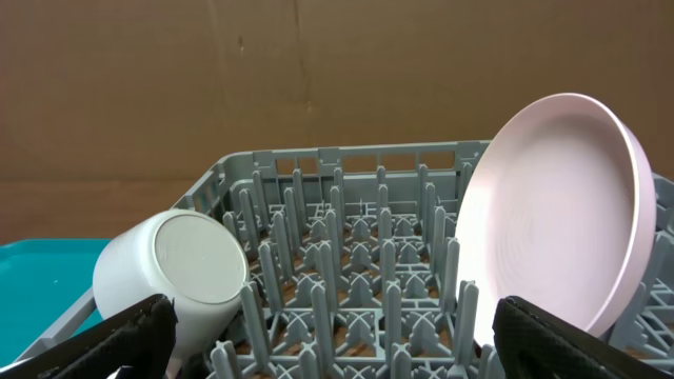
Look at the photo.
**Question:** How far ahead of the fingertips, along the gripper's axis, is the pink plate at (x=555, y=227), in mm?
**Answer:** Around 136 mm to go.

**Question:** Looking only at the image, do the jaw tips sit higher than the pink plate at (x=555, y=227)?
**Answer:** No.

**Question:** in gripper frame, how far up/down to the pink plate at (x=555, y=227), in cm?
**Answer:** The gripper should go 5.4 cm down.

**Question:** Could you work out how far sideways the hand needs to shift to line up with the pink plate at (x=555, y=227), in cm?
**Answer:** Probably 15.5 cm to the right.

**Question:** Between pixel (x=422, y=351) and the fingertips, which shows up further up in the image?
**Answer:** In the image, the fingertips appear further up.

